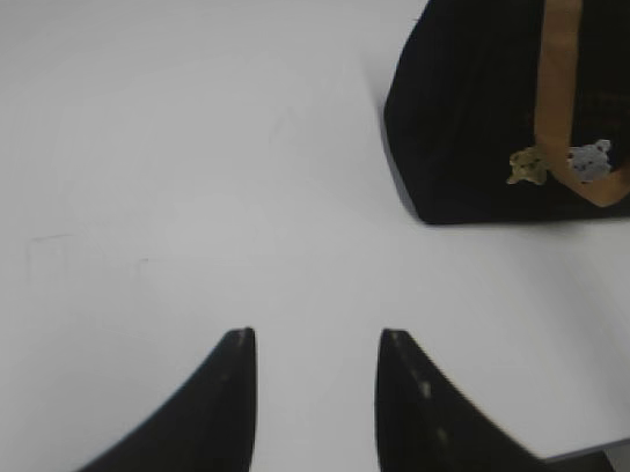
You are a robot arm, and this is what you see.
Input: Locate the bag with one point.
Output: (491, 110)
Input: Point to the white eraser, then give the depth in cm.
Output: No white eraser in view.
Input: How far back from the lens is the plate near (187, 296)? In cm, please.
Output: Not in this picture.
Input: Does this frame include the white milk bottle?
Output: No.
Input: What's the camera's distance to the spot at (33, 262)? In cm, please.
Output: 31.8 centimeters.
